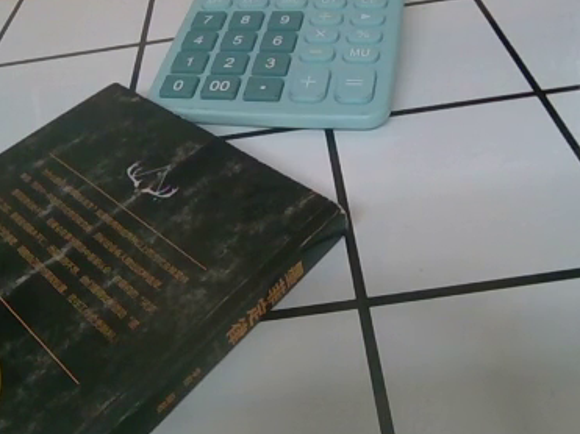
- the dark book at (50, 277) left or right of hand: left
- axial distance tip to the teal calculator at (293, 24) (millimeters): 246
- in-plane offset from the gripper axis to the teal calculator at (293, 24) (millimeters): 2 to the right, then 24 down
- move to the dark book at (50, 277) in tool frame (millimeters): 85 to the left, then 73 down, then 103 forward
